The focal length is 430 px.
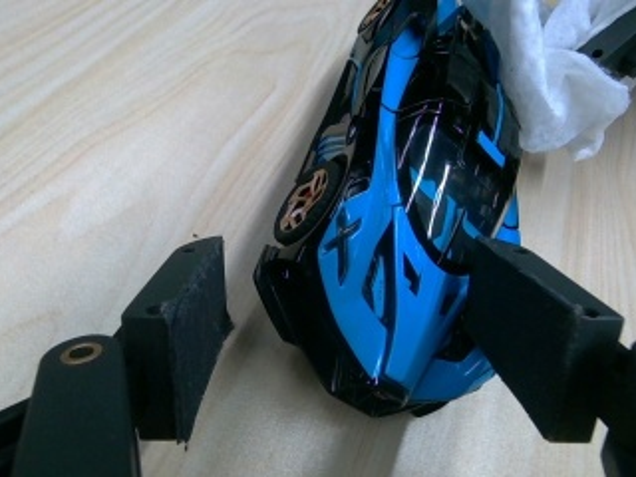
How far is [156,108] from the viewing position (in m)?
0.152

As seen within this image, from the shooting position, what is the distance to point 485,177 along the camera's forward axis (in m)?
0.095

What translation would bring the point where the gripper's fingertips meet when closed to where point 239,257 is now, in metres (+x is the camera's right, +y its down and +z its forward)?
(-0.031, -0.002, 0.016)

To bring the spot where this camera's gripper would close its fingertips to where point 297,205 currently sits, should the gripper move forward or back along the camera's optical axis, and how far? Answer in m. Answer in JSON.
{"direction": "back", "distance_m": 0.020}

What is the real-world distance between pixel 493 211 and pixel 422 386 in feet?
0.134

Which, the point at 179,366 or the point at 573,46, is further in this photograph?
the point at 573,46

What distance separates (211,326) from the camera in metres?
0.083

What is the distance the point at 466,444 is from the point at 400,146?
0.081m

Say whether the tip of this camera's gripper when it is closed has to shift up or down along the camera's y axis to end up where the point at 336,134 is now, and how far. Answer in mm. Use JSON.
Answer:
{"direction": "up", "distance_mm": 31}

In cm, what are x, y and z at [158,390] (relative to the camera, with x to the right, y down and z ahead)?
(-2.4, 2.3, 6.4)

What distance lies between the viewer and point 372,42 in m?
0.114

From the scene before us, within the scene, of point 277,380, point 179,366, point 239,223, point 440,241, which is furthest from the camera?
point 239,223

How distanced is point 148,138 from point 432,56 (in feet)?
0.314

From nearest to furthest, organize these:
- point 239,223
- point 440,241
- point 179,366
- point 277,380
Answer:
point 179,366 < point 440,241 < point 277,380 < point 239,223

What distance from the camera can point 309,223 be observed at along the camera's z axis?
87mm

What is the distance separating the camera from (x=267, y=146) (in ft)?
0.506

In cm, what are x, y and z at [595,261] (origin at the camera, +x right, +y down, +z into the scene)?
(10.1, 0.8, 15.8)

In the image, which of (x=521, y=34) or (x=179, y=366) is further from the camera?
(x=521, y=34)

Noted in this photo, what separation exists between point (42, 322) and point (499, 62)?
0.436 feet

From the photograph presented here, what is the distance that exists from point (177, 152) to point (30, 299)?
6.3 cm

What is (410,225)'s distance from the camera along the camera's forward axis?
8.5cm

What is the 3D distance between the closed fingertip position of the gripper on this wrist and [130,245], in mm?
63

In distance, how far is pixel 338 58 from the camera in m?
0.188

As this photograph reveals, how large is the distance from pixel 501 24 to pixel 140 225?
11.1 cm

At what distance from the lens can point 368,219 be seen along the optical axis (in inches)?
3.28

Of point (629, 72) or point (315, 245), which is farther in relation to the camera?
point (629, 72)

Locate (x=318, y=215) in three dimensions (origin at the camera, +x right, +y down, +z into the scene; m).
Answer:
(0.000, -0.005, 0.086)
